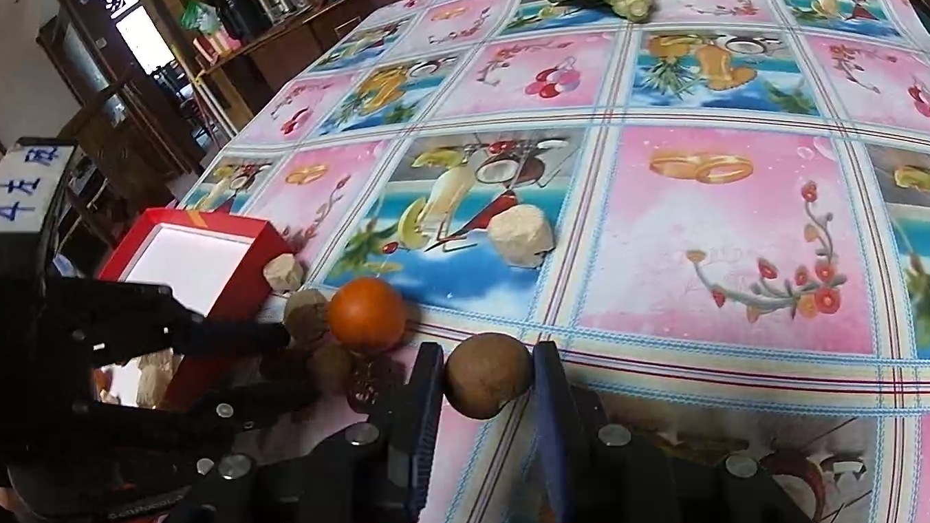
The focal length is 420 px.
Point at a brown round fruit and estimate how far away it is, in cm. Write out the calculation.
Position in the image: (487, 365)
Edge pixels: (450, 402), (522, 343)
Size in the image = sqrt((522 - 450)**2 + (402 - 343)**2) = 93 px
Physical size ~ 2.6 cm
Distance = focal length * physical size / size in the image = 420 * 2.6 / 93 = 11.7 cm
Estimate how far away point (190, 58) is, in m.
1.620
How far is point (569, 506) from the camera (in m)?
0.065
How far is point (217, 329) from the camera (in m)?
0.164
